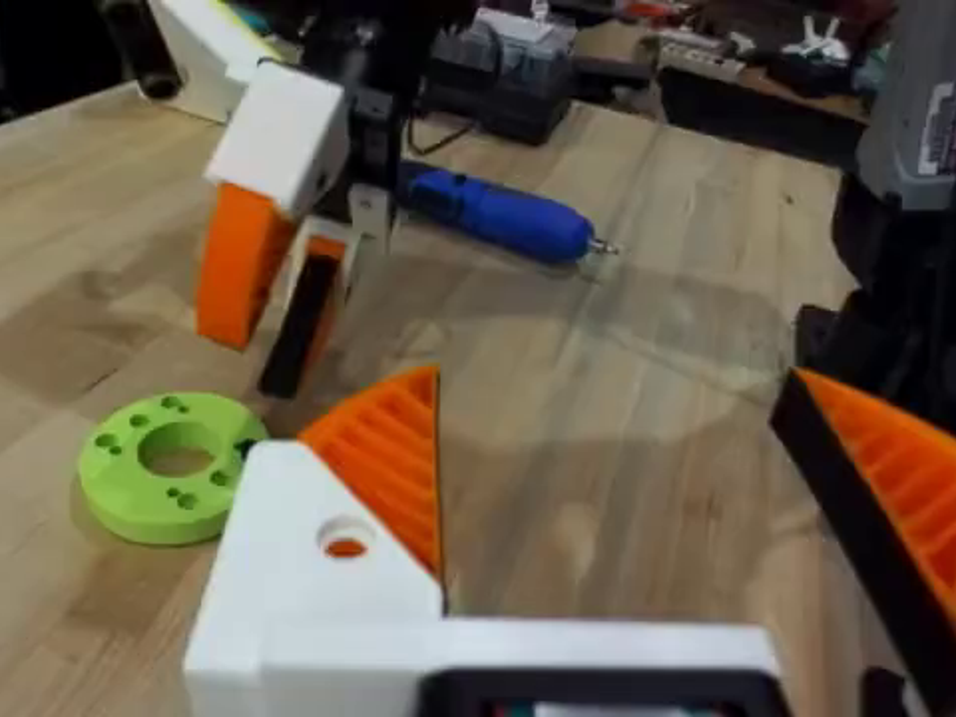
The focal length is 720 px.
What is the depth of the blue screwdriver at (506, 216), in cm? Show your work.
Actual span ≈ 4.6 cm
Opposite edges: (497, 245), (515, 190)
Span in the image = √((515 − 497)² + (245 − 190)²) = 58 px
Depth = focal length × actual span ÷ span in the image = 720 × 4.6 ÷ 58 = 57.1 cm
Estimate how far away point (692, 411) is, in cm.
46.3
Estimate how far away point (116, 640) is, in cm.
29.2
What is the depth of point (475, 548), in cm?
35.4
